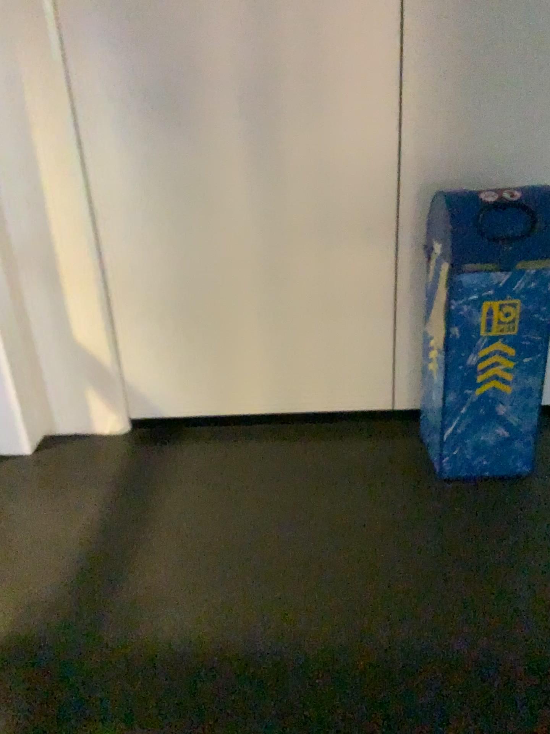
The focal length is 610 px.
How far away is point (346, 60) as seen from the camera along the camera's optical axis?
2.26 m

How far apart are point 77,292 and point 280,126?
3.62 ft

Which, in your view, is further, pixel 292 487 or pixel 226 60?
pixel 292 487

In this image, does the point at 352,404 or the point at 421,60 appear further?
the point at 352,404

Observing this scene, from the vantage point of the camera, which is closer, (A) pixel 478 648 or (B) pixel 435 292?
(A) pixel 478 648

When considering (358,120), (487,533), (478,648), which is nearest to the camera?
(478,648)

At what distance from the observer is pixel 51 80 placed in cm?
231

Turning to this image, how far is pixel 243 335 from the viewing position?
2.72 meters

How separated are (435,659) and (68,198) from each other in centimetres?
211

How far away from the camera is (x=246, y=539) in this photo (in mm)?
2213

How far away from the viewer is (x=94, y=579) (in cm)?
206

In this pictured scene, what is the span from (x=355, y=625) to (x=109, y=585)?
0.82 metres

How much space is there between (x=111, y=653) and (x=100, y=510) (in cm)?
71

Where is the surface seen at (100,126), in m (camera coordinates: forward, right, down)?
(2.39, -0.68, -0.91)

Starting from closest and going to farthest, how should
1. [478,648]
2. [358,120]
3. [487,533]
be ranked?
[478,648] < [487,533] < [358,120]

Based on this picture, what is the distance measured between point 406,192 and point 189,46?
988 millimetres

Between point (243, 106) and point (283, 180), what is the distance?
31cm

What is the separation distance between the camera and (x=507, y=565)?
79.3 inches

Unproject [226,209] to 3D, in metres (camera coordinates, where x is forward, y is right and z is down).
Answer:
(2.50, -0.19, -0.61)

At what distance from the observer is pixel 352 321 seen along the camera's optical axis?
2680mm

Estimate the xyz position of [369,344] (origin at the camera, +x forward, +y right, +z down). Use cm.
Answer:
(272, 42, -7)

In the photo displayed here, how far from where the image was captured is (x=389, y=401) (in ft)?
9.30

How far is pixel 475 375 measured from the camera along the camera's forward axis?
7.38 feet
